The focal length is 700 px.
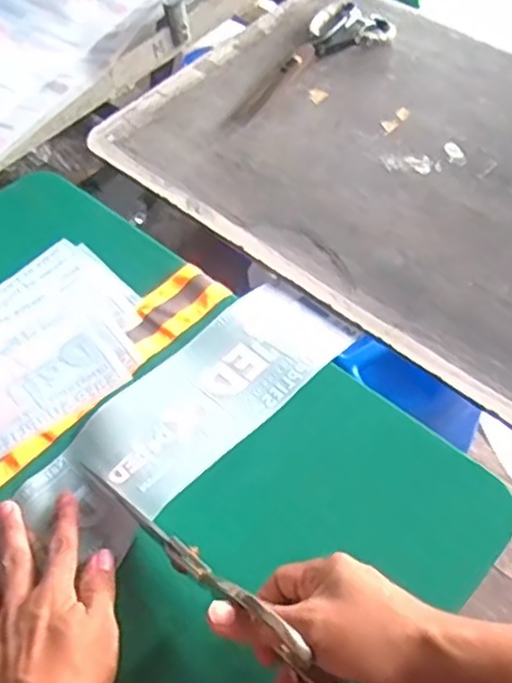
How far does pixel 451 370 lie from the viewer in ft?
1.78

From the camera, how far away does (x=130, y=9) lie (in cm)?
86.5

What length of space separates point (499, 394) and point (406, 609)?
220mm

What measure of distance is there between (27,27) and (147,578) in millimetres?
684

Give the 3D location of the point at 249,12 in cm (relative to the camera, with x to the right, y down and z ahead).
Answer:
(-0.8, -42.3, 90.9)

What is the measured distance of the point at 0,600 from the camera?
0.45 metres

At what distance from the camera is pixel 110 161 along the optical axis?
722 mm

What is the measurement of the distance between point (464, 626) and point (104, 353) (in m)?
0.35

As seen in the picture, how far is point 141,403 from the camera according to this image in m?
0.54

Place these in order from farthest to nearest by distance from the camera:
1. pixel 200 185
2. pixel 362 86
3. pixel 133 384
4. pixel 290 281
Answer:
pixel 362 86
pixel 200 185
pixel 290 281
pixel 133 384

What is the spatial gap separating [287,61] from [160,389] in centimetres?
42.9

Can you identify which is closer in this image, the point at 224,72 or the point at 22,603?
the point at 22,603

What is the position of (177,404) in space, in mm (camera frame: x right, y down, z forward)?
(-60, 48, 535)

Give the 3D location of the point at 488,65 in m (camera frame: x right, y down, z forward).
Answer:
(0.250, -0.297, 0.756)

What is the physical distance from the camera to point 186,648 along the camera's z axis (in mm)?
438

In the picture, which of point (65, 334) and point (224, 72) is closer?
point (65, 334)

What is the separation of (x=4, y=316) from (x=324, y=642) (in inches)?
15.56

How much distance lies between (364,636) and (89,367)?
1.028 ft

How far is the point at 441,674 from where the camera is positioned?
1.091 feet

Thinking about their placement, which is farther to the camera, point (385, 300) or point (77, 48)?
point (77, 48)

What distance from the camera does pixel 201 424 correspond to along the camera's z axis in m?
0.52

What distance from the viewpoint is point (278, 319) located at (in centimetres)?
58.8

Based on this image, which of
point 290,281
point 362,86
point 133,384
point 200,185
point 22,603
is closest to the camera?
point 22,603
